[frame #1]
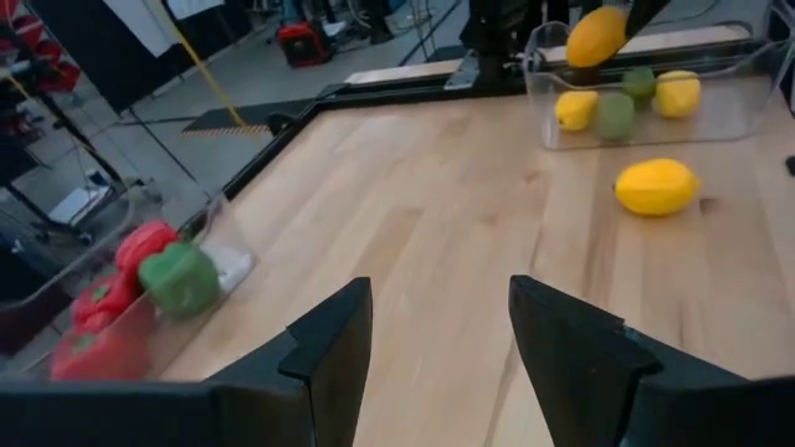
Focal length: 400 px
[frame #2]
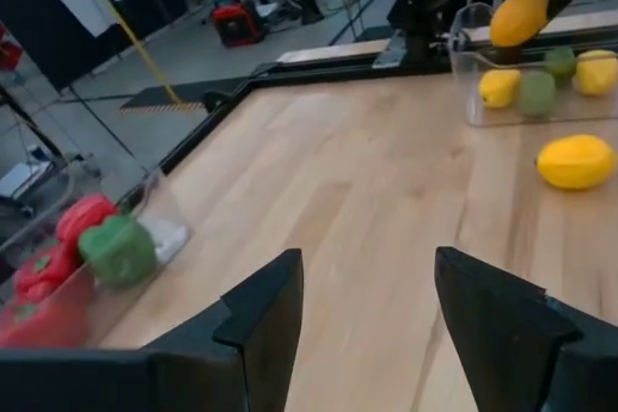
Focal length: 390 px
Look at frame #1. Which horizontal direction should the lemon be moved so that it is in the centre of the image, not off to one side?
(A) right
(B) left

B

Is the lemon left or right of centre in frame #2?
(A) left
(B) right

B

